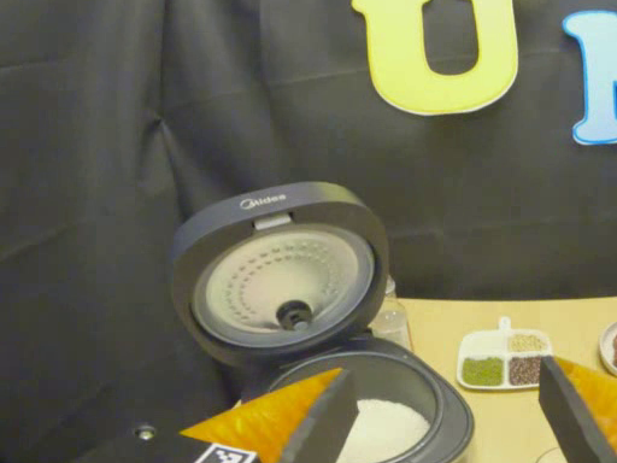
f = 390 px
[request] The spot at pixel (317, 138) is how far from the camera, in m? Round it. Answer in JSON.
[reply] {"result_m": 0.90}
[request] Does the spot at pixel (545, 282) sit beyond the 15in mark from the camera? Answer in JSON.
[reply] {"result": true}
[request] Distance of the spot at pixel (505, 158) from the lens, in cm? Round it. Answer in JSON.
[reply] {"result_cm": 73}
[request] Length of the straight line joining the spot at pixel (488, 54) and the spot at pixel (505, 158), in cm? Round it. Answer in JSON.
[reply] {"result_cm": 26}
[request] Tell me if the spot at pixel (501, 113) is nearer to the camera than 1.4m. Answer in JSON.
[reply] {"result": true}
